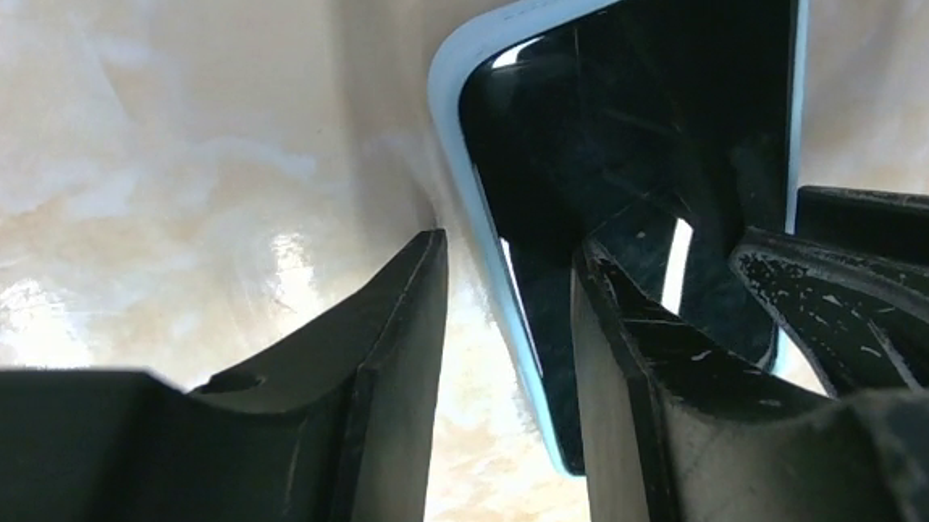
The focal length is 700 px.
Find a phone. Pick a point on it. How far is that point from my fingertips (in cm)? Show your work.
Where the fingertips would meet: pixel (502, 255), depth ~ 14.9 cm
Phone: pixel (617, 88), depth ~ 13.1 cm
Ahead = object depth - fingertip depth = 13.1 - 14.9 = -1.8 cm
Right of the fingertips ~ 2.2 cm
Down from the fingertips ~ -3.4 cm
Straight-line distance = sqrt(ahead**2 + right**2 + down**2) = sqrt((-1.8)**2 + 2.2**2 + (-3.4)**2) = 4.4 cm
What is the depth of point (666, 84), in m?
0.14
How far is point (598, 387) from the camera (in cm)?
9.7
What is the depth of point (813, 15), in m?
0.15
